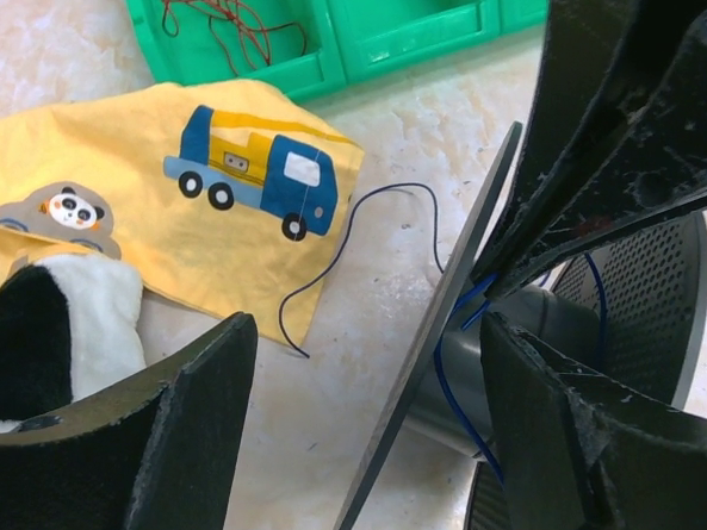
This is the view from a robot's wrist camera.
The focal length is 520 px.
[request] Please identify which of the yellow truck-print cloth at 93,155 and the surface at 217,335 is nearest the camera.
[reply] surface at 217,335
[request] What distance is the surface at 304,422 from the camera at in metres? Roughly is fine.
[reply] 0.32
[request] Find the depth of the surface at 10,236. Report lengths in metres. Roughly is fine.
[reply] 0.33
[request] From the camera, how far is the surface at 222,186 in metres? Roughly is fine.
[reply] 0.33
